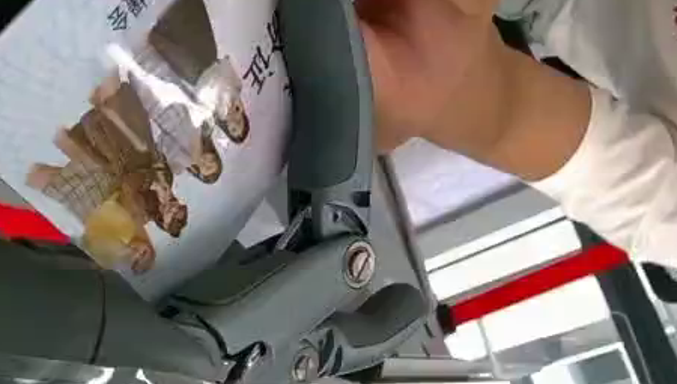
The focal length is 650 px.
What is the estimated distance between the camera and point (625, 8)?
72.9cm

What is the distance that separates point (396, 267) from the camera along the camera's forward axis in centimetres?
133.5

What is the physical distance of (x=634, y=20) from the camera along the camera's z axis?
71.6 centimetres

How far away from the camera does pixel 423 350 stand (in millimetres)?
1158

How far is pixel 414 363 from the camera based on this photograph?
1.100 meters
